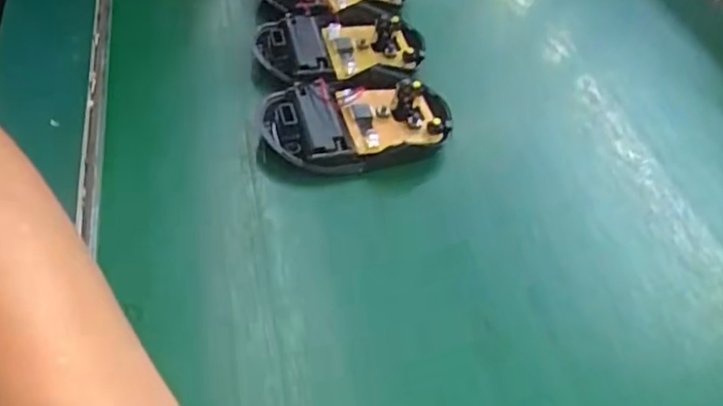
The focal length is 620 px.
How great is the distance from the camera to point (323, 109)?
29.9cm

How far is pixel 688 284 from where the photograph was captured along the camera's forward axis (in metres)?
0.278

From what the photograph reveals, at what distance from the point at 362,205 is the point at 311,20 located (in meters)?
0.138

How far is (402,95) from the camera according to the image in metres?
0.319

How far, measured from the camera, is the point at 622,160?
1.071ft

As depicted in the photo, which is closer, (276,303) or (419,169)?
(276,303)

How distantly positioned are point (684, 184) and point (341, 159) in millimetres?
176

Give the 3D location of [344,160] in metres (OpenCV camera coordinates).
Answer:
(-0.008, -0.020, 0.293)

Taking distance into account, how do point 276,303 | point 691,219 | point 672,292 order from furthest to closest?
point 691,219
point 672,292
point 276,303

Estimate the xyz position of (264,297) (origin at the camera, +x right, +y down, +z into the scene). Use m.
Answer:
(-0.039, 0.038, 0.245)

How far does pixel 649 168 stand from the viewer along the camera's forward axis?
1.066 ft

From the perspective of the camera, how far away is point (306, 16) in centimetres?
36.3

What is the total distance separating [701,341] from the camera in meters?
0.256

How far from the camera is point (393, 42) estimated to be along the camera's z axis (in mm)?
353

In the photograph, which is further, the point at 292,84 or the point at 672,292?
the point at 292,84

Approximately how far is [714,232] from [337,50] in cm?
21.4

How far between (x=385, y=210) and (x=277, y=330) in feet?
0.263

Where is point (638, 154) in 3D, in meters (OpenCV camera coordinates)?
(0.146, -0.026, 0.332)

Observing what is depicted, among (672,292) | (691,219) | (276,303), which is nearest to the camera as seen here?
(276,303)

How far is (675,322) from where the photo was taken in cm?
26.1

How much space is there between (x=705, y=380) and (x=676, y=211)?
3.66 inches

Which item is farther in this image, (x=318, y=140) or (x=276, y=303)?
(x=318, y=140)
